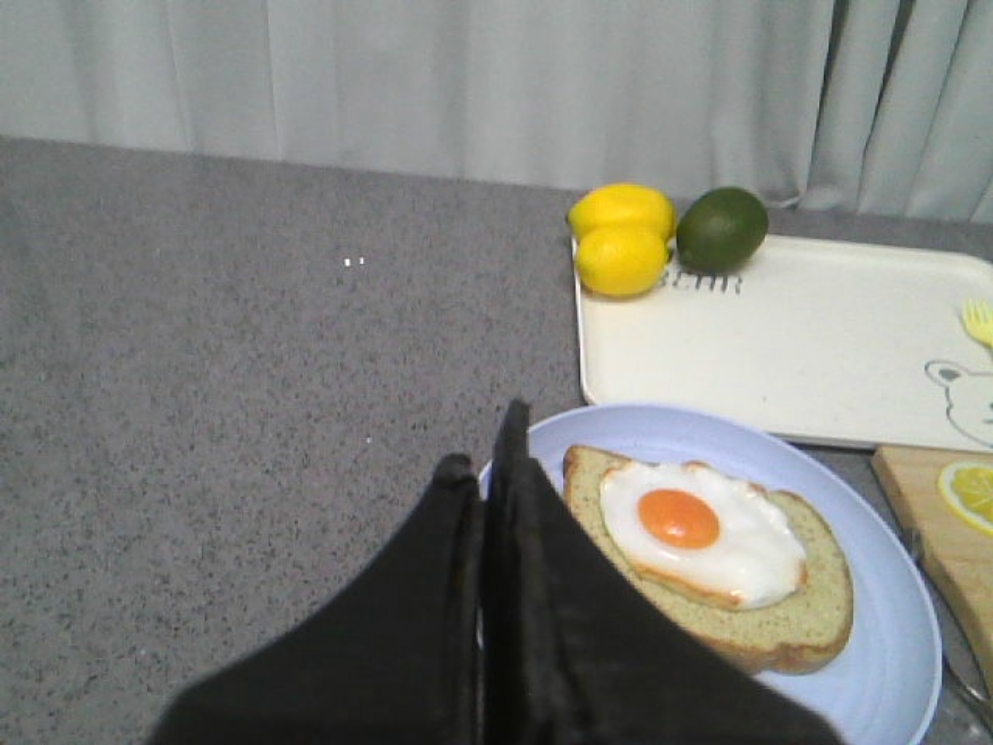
> On screen, relative to the plate located at (877,691), is the yellow lemon located at (622,259) up or down?
up
> For the yellow lemon located at (622,259) to reach the plate located at (877,691), which depth direction relative to the camera is needed: farther or closer?
closer
> In the picture, would the yellow lemon located at (622,259) be moved right or left to get to the plate located at (877,691)?
right
